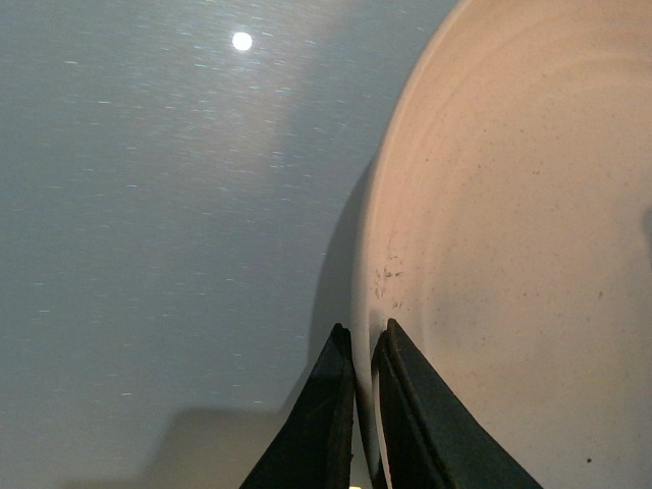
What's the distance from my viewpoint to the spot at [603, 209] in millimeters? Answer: Roughly 127 mm
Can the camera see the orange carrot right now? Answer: No
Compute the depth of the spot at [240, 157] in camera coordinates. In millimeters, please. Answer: Roughly 130 mm
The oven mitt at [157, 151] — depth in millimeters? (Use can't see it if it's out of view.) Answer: can't see it
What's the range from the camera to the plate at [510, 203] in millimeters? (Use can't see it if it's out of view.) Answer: Roughly 118 mm
